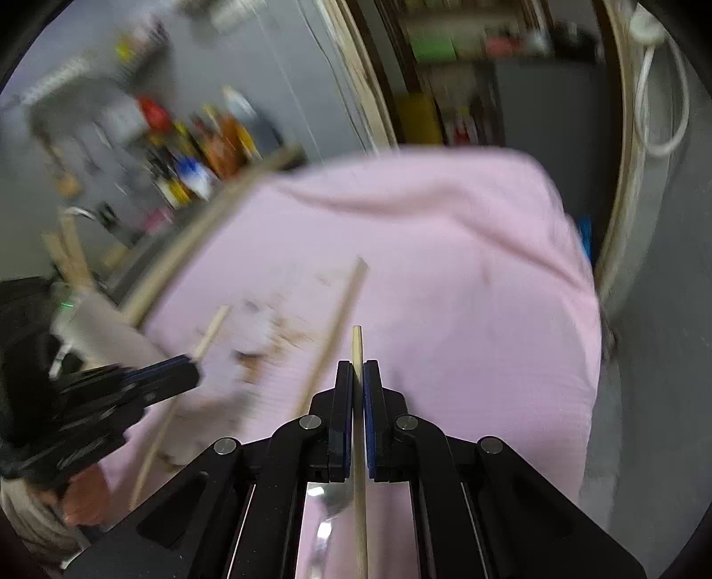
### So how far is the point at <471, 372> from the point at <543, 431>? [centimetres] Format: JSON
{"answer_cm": 5.7}

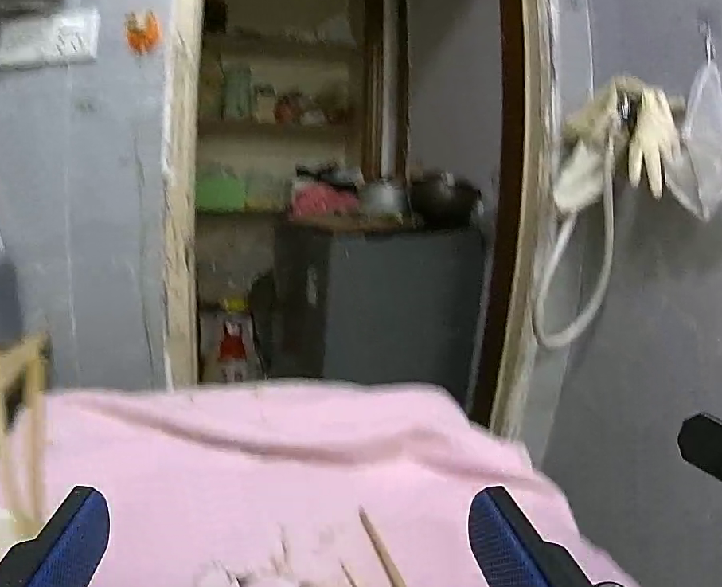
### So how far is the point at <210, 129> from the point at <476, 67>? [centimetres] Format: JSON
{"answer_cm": 114.2}

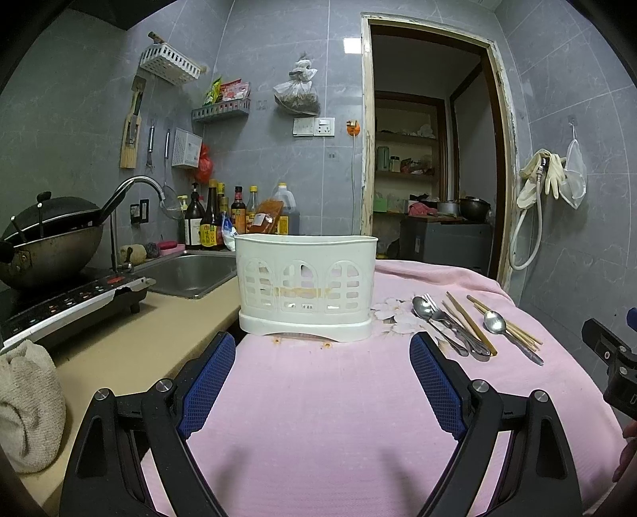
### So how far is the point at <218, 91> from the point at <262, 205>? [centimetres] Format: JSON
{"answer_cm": 60.1}

